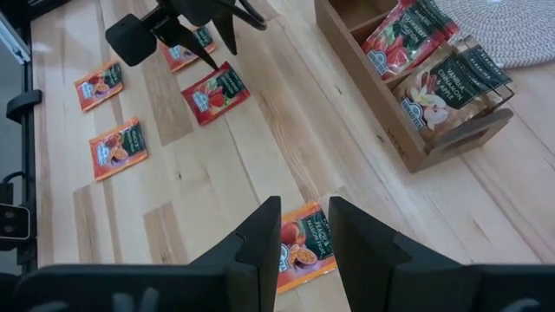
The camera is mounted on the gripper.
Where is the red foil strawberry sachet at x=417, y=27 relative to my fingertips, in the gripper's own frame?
12.3 centimeters to the right / 7.9 centimeters up / 20.0 centimeters forward
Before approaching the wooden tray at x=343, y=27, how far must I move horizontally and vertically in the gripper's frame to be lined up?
6.1 centimeters to the right / 8.2 centimeters up
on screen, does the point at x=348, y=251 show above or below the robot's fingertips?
below
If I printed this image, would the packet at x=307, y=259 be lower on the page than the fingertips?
yep
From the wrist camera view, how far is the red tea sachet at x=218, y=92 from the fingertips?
approximately 29.0 centimeters
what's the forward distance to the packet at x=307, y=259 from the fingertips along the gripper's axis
approximately 12.0 centimeters
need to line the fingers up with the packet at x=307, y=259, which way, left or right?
right
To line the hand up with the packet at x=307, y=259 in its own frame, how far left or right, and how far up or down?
1.7 centimeters to the right / 12.8 centimeters down
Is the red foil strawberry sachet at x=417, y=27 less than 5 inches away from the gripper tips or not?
nope
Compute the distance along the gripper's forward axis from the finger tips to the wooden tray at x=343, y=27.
approximately 24.3 centimeters
